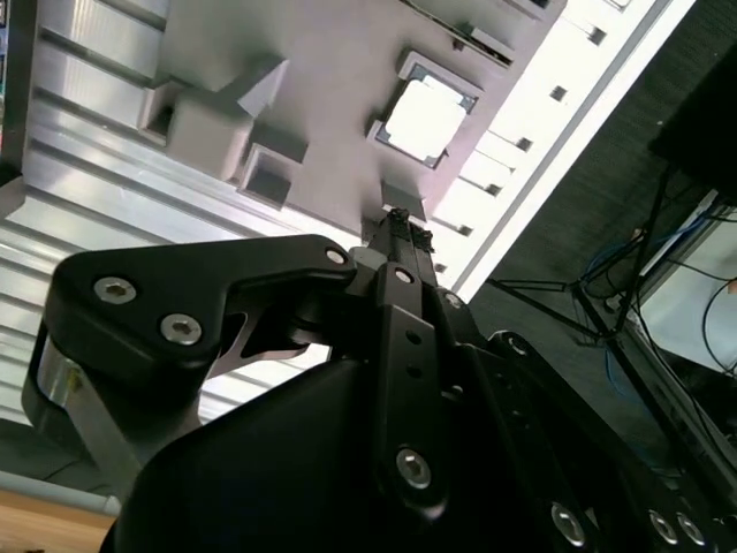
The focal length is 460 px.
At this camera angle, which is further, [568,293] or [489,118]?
[568,293]

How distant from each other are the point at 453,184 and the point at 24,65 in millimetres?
297

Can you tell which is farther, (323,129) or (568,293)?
(568,293)

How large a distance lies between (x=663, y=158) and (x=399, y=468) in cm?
136.4

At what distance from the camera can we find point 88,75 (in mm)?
307

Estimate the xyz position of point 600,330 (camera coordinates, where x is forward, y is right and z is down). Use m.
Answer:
(1.100, 0.567, 0.135)

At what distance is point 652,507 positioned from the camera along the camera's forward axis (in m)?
0.082

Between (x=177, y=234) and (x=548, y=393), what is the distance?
33.9cm

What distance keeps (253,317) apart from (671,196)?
1.437 meters

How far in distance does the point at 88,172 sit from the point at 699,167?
1209mm

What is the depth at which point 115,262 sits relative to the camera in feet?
0.260

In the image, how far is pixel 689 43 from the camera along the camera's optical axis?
103.8 centimetres

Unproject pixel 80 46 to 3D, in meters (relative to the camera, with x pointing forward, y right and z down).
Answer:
(0.298, -0.189, -0.150)

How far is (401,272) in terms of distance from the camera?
4.88 inches

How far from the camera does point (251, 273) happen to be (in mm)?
94

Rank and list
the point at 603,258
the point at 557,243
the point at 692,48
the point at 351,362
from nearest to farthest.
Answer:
1. the point at 351,362
2. the point at 692,48
3. the point at 603,258
4. the point at 557,243

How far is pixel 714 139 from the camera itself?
1023 mm

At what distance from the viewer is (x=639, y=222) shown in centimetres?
129.6

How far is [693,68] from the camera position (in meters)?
1.067

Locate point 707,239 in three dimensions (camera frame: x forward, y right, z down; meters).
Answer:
(1.162, 0.878, -0.091)

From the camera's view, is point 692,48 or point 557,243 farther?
point 557,243

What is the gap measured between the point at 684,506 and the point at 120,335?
0.345 feet

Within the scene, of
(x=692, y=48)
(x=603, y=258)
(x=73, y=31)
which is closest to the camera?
(x=73, y=31)
